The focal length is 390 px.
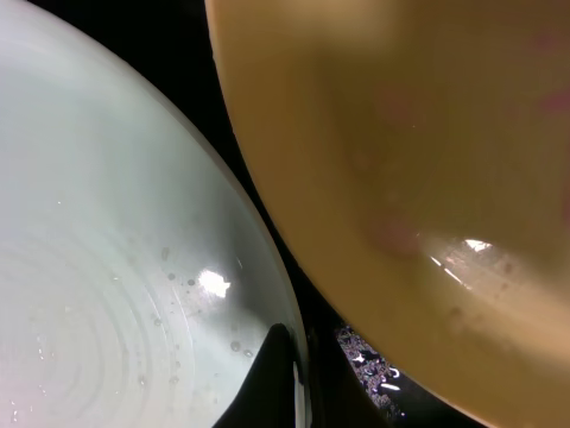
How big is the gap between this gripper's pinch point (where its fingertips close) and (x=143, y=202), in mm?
52

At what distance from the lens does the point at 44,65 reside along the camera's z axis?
8.9 centimetres

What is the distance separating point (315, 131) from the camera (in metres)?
0.078

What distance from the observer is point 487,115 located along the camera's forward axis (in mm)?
79

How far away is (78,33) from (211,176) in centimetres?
4.3

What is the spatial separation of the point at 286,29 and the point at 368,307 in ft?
0.196

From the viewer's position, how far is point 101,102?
0.090 m

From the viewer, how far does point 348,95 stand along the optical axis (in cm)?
7.9

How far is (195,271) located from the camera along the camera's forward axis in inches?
3.99

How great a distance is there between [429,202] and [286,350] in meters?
0.045

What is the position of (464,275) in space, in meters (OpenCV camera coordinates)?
(0.042, 0.014, 0.089)

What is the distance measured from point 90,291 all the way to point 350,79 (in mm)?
89

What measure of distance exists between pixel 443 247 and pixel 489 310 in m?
0.019

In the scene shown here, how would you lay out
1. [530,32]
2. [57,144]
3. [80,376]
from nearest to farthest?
[530,32]
[57,144]
[80,376]

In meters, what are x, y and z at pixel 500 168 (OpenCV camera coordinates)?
(0.046, -0.010, 0.082)

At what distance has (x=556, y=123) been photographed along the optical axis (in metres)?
0.078

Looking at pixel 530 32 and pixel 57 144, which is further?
pixel 57 144

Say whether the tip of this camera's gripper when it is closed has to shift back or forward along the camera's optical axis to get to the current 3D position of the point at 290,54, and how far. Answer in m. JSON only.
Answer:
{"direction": "back", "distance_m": 0.021}

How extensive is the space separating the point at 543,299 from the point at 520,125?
4.0 cm

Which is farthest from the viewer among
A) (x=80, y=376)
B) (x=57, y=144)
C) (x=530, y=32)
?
(x=80, y=376)

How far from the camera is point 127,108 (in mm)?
90

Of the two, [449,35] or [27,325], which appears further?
[27,325]

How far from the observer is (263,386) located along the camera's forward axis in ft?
0.214

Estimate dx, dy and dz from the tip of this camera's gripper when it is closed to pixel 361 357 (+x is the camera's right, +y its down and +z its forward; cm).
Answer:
(1.9, 0.3, 0.6)

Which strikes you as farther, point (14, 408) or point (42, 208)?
point (14, 408)

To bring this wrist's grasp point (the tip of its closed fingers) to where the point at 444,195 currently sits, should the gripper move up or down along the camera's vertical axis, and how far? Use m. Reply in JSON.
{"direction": "up", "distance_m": 0.039}

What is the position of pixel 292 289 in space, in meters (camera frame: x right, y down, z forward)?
(0.002, 0.019, 0.097)
